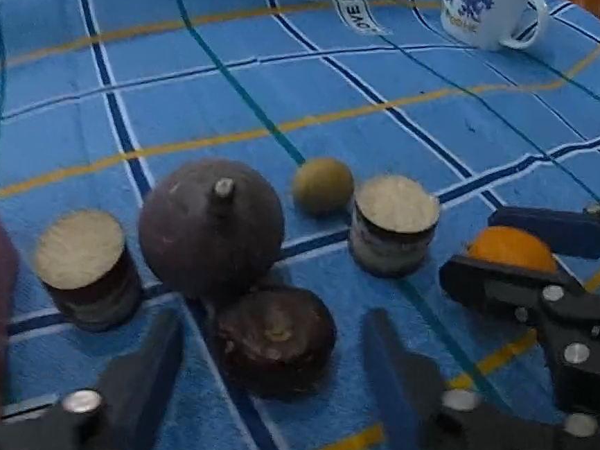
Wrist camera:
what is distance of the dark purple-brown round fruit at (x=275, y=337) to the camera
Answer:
4.7in.
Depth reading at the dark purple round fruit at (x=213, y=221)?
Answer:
4.9in.
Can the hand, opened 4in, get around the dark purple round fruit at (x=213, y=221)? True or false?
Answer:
True.
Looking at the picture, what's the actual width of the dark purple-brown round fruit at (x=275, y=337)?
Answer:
1.4in.
